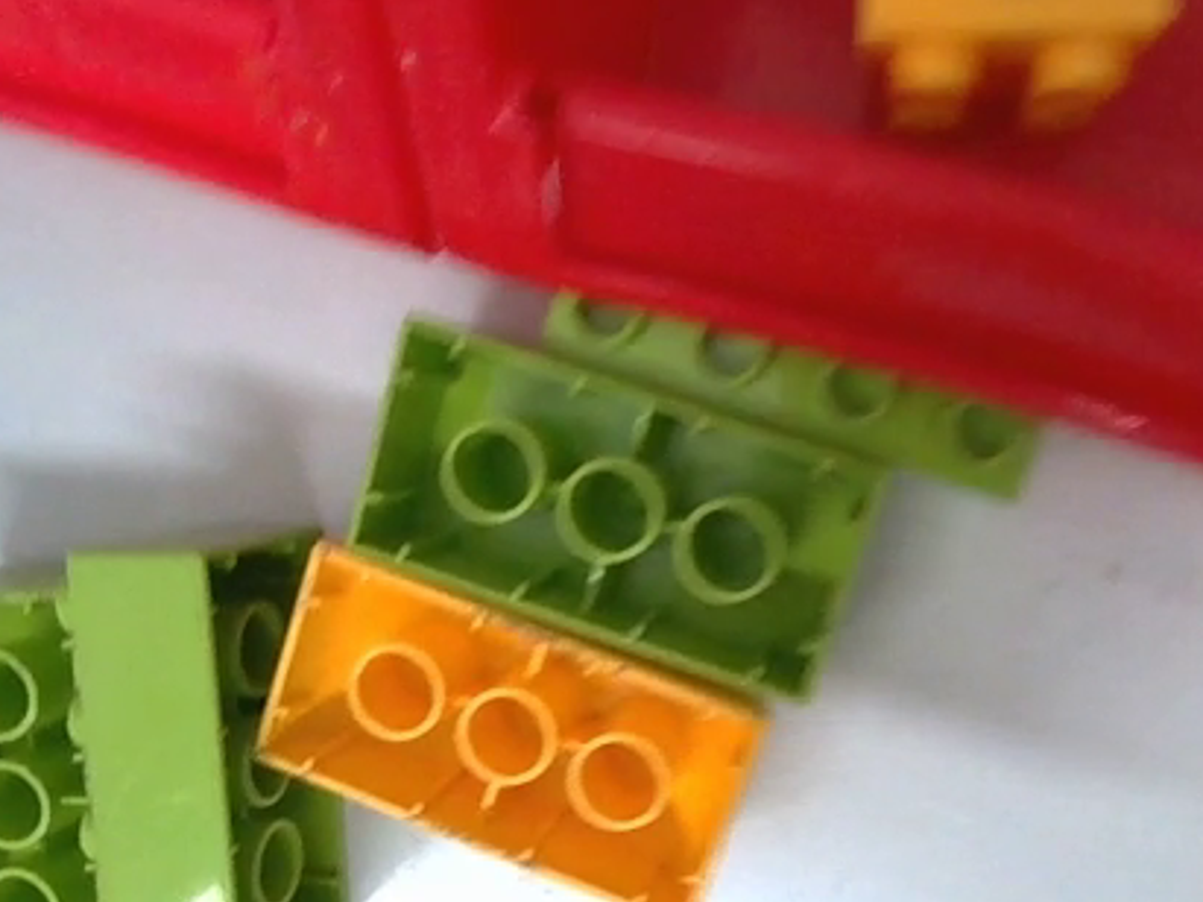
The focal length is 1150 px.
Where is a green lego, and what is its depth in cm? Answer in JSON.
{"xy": [689, 537], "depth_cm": 14.4}
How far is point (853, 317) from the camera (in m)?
0.127
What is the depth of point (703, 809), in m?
0.151
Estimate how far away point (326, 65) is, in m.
0.117
